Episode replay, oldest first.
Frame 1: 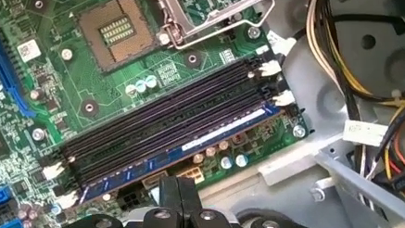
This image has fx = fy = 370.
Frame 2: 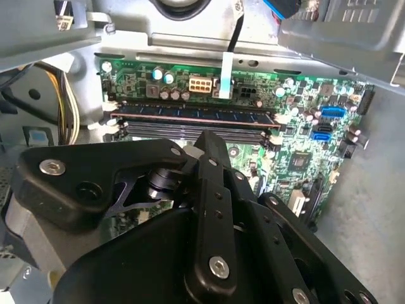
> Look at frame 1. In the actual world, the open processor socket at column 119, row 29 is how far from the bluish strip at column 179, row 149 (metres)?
0.08
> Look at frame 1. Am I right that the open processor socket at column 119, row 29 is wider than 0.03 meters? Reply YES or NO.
YES
